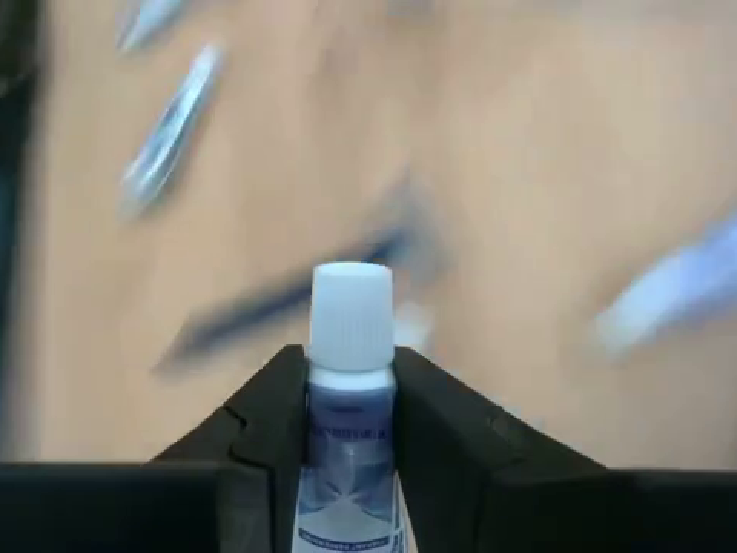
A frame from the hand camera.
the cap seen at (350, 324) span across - 1.6 cm
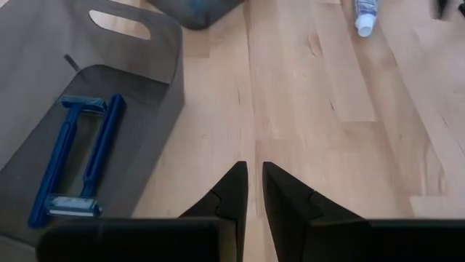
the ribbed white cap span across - 2.2 cm
